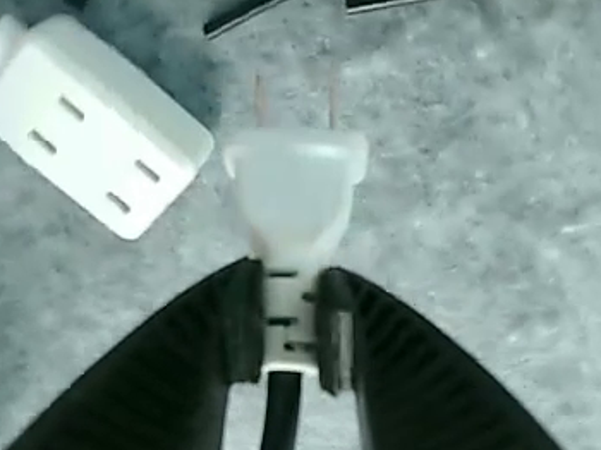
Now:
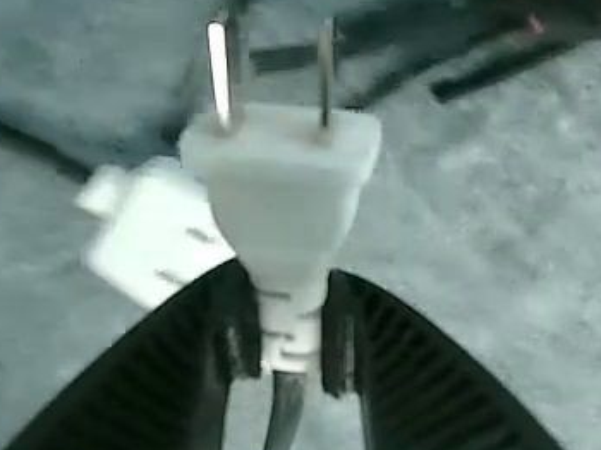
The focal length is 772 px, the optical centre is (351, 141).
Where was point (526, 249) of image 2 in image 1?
[422, 165]
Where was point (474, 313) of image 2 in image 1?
[363, 213]
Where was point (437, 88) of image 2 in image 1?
out of view
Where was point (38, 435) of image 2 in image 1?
on the gripper
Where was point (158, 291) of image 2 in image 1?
[38, 150]
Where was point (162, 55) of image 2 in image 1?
out of view
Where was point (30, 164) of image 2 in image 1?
out of view
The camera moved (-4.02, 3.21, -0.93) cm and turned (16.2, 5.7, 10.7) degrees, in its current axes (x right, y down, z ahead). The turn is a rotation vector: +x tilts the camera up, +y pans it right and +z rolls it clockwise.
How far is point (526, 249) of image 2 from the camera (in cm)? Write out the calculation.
Same point in image 1: (422, 165)
Lens distortion: small
With the camera's turn undone = (422, 165) rotated by (-16.2, -5.7, -10.7) degrees = (371, 383)
Shift in x = 371 - 526 = -155 px
Pixels from centre = 371 - 351 = 20 px
Depth = (focal length * move right - pixels from centre * move ahead) / shift = (772 * (-4.02) - 20 * (-0.93)) / (-155) = (-3103.44 - (-18.6)) / (-155) = -3084.84 / (-155) = 19.9 cm
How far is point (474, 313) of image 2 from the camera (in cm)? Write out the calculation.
Same point in image 1: (363, 213)
Lens distortion: small
With the camera's turn undone = (363, 213) rotated by (-16.2, -5.7, -10.7) degrees = (320, 449)
Shift in x = 320 - 474 = -154 px
Pixels from centre = 320 - 351 = -31 px
Depth = (focal length * move right - pixels from centre * move ahead) / shift = (772 * (-4.02) - (-31) * (-0.93)) / (-154) = (-3103.44 - 28.83) / (-154) = -3132.27 / (-154) = 20.3 cm
